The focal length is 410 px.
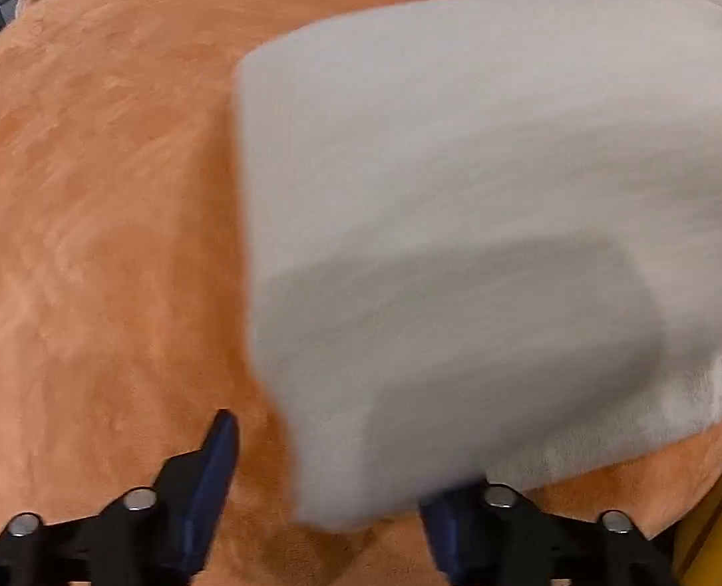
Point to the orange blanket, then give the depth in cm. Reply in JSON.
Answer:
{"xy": [40, 269], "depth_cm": 18.8}

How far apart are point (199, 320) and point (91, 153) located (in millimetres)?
176

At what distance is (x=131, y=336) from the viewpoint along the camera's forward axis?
173 millimetres

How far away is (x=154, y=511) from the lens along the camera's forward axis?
2.65 inches

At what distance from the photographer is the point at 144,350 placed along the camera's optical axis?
0.171m

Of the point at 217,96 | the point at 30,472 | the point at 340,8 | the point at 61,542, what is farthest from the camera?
the point at 340,8

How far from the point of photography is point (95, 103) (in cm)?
27.6

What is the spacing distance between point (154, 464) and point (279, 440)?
2.18 inches

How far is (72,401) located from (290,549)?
0.120 metres

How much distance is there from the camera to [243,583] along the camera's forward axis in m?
0.132

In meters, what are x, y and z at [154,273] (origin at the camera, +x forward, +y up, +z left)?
(0.192, 0.011, 0.105)

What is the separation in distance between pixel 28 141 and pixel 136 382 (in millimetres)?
264

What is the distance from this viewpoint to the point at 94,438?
0.147 m

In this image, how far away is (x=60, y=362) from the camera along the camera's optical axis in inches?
6.35

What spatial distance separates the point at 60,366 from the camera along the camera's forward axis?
16.0cm

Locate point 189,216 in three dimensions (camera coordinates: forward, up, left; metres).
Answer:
(0.213, 0.044, 0.094)

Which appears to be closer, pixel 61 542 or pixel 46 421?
pixel 61 542

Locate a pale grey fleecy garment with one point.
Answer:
(487,217)

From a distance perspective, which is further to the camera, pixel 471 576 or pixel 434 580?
pixel 434 580
